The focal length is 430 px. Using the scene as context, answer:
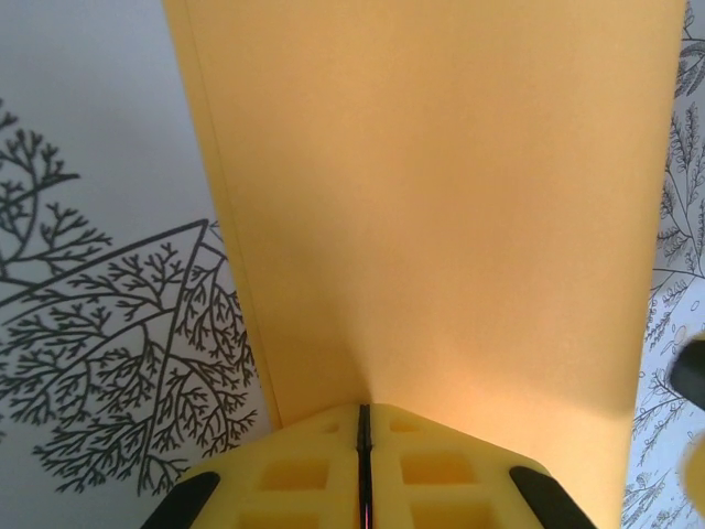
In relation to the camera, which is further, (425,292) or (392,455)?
(425,292)

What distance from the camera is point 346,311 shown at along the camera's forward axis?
84 millimetres

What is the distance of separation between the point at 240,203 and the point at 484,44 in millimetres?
58

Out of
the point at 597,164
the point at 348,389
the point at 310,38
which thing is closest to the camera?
the point at 310,38

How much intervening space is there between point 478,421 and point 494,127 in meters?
0.08

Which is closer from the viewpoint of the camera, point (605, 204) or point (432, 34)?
point (432, 34)

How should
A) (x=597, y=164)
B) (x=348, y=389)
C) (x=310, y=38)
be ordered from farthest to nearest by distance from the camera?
1. (x=597, y=164)
2. (x=348, y=389)
3. (x=310, y=38)

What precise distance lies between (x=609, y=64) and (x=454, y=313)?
0.07 metres

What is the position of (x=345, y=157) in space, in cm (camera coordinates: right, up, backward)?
(-0.2, 1.9, -7.5)

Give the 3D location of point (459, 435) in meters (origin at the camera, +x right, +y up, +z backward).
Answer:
(0.018, -0.029, -0.073)

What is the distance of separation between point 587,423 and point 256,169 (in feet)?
0.49

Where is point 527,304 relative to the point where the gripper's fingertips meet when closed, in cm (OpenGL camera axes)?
(4.4, 2.4, -2.0)

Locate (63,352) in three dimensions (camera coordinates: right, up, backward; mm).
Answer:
(-42, -12, -61)

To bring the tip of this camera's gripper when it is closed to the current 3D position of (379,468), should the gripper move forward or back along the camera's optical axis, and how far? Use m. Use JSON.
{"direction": "back", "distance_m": 0.031}

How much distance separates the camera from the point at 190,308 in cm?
6.9

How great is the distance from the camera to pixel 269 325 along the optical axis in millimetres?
77

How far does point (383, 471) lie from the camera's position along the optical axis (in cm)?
6.3

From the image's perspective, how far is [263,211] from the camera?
70 mm

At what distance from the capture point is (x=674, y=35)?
117 millimetres

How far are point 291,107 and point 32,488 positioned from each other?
0.07m

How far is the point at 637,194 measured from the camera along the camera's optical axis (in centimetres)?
12.9

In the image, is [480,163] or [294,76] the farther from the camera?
[480,163]

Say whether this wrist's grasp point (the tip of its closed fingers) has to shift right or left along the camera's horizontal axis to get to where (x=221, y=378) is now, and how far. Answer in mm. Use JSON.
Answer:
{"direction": "left", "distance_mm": 25}

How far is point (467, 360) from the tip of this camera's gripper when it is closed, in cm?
3.1

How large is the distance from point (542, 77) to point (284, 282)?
7.3 cm

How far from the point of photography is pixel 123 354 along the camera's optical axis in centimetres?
6.5

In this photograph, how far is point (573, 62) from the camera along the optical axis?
9.9 cm
